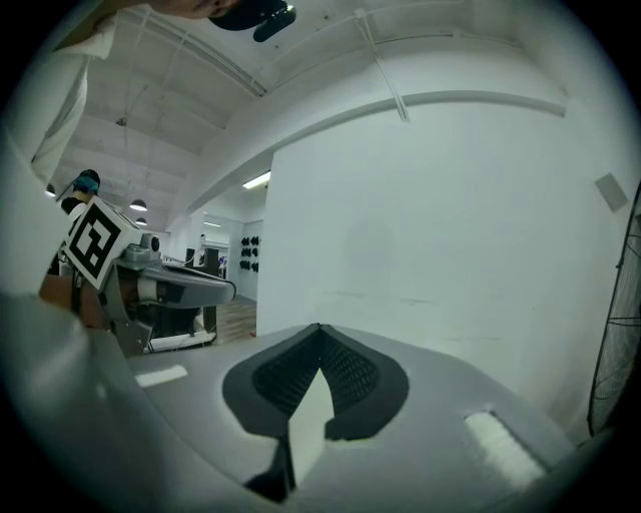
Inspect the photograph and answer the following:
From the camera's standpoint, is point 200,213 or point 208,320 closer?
point 208,320

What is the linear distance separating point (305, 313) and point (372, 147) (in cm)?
93.8

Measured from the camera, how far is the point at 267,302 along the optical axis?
93.2 cm

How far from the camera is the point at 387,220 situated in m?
0.614

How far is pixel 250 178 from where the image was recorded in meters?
2.990

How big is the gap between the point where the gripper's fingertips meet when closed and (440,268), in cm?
59.9

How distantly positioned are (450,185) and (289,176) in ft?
2.979

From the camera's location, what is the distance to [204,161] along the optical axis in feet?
7.099

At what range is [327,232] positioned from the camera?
0.760 metres

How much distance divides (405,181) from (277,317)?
3.265 feet

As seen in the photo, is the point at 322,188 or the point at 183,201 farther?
the point at 183,201

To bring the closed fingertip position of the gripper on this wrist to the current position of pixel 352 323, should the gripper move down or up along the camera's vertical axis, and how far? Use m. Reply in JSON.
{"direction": "down", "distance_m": 0.260}

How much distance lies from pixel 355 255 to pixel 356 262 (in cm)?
2.8

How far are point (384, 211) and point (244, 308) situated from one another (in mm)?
3633

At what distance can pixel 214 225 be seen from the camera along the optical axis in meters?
3.943

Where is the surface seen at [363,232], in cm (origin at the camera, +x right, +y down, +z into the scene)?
(18.8, -9.6, 66.5)

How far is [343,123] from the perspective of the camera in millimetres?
774

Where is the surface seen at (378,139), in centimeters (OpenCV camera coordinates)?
(29.7, -59.9, 65.5)

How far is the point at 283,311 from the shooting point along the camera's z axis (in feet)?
2.804

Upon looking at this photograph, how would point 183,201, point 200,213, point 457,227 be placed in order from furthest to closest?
point 200,213
point 183,201
point 457,227

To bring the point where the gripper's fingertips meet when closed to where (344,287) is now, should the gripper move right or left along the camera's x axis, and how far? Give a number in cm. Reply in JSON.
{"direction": "right", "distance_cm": 11.2}

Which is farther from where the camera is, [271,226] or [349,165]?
[271,226]

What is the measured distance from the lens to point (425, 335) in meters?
0.485

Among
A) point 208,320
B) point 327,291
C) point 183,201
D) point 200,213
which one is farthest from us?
point 200,213

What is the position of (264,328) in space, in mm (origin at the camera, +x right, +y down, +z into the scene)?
(-380, 499, 931)

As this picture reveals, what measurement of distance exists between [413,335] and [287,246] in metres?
0.771

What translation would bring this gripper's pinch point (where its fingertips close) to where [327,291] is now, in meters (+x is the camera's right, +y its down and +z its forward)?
(0.035, 0.127, 0.621)
